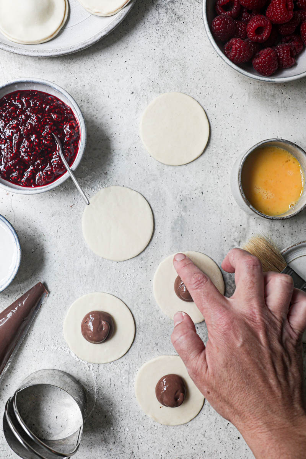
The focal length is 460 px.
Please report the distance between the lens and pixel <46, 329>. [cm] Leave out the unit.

47.1

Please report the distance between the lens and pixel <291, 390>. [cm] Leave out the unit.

37.3

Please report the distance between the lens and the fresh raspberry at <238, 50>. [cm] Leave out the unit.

44.0

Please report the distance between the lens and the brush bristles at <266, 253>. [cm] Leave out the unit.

46.7

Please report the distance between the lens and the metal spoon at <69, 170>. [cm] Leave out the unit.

43.0

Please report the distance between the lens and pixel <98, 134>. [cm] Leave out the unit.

48.1

